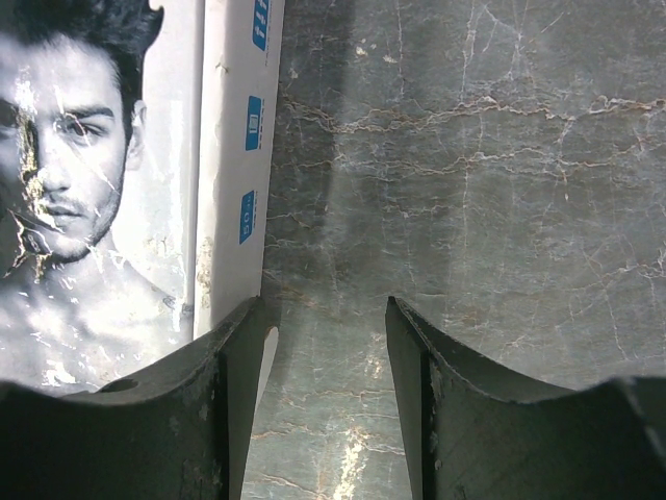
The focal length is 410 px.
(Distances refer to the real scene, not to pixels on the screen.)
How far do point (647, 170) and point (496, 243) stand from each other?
0.06 m

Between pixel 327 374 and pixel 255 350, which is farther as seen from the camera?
pixel 327 374

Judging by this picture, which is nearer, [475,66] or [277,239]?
[475,66]

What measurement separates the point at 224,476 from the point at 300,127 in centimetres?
11.7

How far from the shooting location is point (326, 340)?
0.588 ft

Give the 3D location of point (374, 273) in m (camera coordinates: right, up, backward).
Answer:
(0.018, -0.009, -0.168)

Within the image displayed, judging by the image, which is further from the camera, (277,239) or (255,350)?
(277,239)

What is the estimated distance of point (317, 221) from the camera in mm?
164

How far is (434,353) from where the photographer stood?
0.09 meters

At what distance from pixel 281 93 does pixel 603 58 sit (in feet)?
0.37

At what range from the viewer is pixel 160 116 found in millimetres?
99

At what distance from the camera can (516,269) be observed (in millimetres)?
161

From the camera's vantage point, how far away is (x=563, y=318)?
165mm

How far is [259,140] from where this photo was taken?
0.13 meters

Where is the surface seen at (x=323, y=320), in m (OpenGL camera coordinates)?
(-0.003, -0.030, -0.177)

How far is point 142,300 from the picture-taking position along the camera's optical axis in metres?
0.11

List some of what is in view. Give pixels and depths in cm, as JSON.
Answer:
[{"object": "box", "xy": [224, 207], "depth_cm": 10.8}]

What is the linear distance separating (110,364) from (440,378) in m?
0.10
